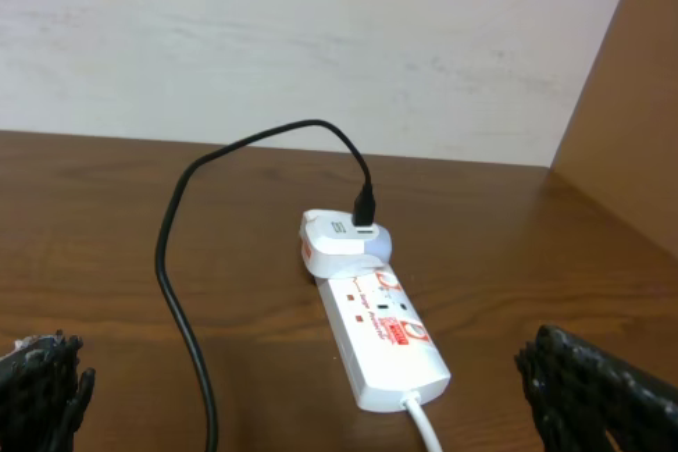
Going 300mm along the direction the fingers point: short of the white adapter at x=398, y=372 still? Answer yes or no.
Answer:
no
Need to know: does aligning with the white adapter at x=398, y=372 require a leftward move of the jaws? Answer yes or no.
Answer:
no
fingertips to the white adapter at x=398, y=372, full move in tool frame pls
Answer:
67mm to the right / 141mm down / 145mm forward
